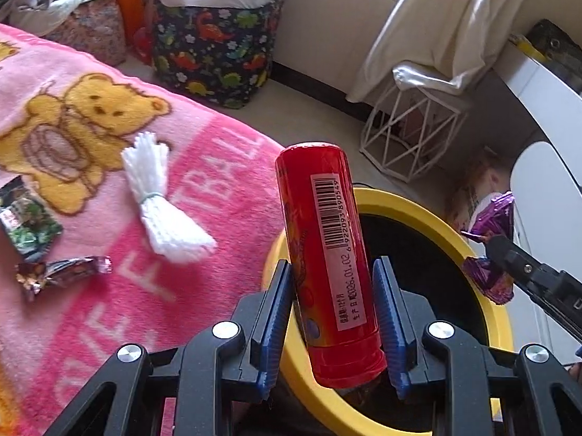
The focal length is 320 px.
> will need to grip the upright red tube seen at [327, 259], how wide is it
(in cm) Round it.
approx. 3 cm
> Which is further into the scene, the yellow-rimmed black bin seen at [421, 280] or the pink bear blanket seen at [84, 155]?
the yellow-rimmed black bin
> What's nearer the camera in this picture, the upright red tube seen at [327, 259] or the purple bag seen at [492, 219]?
the upright red tube
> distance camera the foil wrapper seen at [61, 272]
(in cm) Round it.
approx. 17 cm
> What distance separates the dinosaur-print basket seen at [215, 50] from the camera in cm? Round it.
approx. 101 cm
